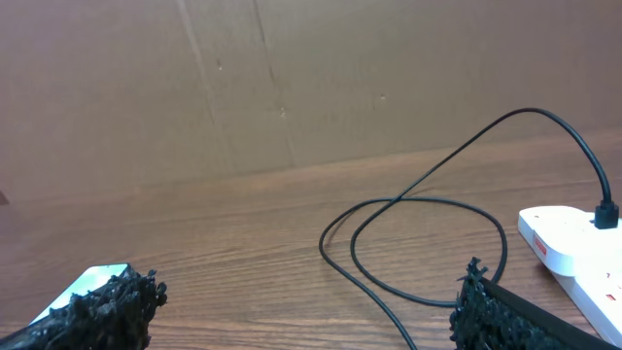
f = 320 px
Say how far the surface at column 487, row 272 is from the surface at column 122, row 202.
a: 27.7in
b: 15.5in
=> a
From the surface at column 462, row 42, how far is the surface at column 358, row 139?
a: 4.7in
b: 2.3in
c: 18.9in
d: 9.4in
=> d
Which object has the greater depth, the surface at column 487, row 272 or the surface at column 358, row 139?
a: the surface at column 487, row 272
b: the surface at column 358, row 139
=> b
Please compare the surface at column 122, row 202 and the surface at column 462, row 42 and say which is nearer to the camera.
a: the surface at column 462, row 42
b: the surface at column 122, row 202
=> a
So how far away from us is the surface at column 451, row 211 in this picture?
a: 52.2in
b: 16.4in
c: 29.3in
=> b
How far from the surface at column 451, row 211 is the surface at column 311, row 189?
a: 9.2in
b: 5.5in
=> a
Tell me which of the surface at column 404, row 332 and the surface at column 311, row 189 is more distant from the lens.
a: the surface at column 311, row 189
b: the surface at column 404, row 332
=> a
